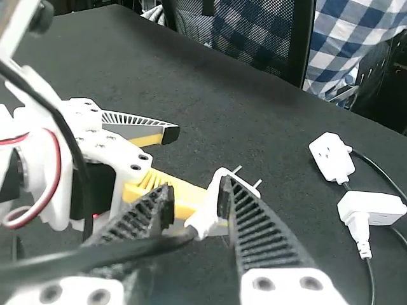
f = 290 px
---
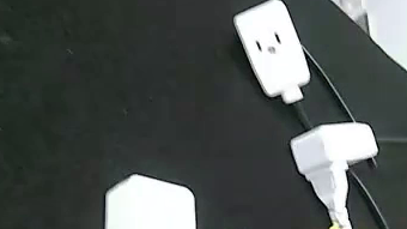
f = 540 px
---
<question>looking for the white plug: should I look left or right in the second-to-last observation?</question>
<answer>Right.</answer>
